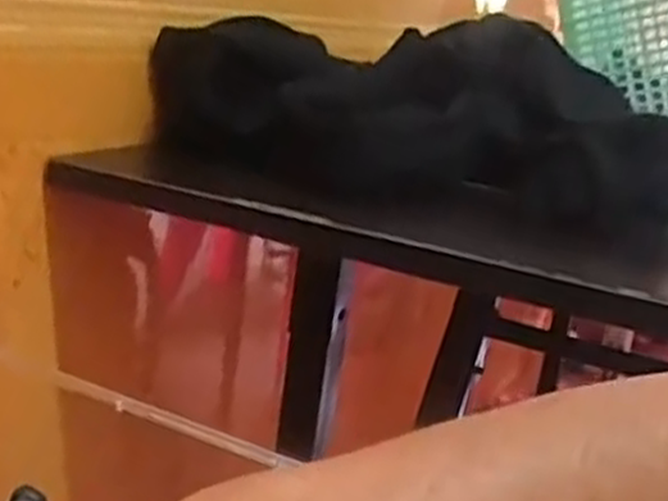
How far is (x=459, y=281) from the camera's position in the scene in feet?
1.474

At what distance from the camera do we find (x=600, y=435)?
0.809 ft

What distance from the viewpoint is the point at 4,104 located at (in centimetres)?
51.2

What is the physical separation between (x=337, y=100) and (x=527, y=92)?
12.1 cm

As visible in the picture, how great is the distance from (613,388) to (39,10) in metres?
0.385

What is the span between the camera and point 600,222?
515mm

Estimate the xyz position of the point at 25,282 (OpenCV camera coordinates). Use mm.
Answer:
(-190, 20, 563)

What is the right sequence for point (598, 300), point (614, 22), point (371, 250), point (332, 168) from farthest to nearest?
point (614, 22) → point (332, 168) → point (371, 250) → point (598, 300)

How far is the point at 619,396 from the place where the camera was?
0.864 feet

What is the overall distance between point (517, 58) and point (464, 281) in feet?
0.674

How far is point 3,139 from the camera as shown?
51.8cm

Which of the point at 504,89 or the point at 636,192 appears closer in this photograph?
the point at 636,192

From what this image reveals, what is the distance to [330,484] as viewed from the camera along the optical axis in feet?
0.785

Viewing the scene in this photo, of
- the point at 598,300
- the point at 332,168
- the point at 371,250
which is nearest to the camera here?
the point at 598,300

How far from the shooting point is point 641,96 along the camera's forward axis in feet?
2.398

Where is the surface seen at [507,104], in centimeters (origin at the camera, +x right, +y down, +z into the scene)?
(10.7, -9.0, 56.9)

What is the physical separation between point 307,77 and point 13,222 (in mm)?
199

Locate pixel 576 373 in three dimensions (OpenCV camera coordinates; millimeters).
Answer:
(116, 59, 445)

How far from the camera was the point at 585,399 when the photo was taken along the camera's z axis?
26.4 cm

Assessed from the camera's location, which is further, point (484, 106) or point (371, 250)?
point (484, 106)

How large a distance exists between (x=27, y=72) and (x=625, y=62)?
1.507 feet

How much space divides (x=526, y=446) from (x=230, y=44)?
1.268 ft
